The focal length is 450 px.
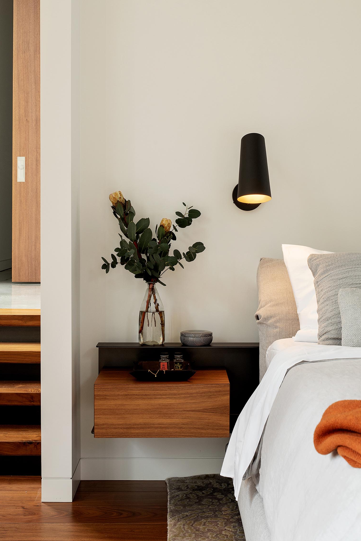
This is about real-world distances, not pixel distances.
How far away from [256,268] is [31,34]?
2983 mm

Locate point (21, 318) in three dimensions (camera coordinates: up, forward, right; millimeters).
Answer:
(-270, 2553, -887)

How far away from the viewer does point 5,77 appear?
5009 millimetres

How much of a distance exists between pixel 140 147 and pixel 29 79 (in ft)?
6.95

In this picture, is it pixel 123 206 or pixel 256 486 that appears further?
pixel 123 206

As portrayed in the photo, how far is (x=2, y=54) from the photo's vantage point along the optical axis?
4.94m

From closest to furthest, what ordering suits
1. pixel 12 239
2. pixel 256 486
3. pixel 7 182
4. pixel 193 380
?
pixel 256 486 → pixel 193 380 → pixel 12 239 → pixel 7 182

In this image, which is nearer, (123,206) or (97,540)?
(97,540)

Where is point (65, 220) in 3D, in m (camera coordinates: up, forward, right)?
(0.23, 2.10, -0.53)

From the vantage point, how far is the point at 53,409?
2.12 metres

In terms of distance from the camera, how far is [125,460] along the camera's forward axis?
7.66 feet

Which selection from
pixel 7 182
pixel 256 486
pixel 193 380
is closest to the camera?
pixel 256 486

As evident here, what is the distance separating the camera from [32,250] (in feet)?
13.0

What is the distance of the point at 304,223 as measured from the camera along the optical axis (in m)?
2.37

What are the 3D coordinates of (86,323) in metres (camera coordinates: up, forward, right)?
(-0.28, 2.36, -0.49)

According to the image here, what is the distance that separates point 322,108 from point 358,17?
1.65 ft

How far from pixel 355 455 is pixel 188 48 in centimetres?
210

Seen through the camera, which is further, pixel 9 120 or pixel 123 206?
pixel 9 120

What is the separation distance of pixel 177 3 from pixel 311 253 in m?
1.46

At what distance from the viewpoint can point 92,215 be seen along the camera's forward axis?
235 centimetres

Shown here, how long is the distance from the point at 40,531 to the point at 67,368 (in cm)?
66

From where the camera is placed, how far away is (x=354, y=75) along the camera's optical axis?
2.35 meters

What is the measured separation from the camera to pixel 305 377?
142 cm
